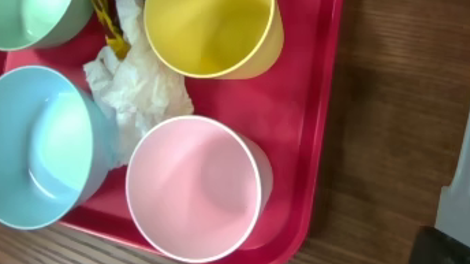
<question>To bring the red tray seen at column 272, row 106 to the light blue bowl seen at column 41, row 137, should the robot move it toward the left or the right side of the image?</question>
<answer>left</answer>
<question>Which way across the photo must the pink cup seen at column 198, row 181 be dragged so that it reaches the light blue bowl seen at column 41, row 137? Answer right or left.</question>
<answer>left</answer>
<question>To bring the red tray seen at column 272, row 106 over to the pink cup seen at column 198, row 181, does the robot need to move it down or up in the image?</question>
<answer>down</answer>
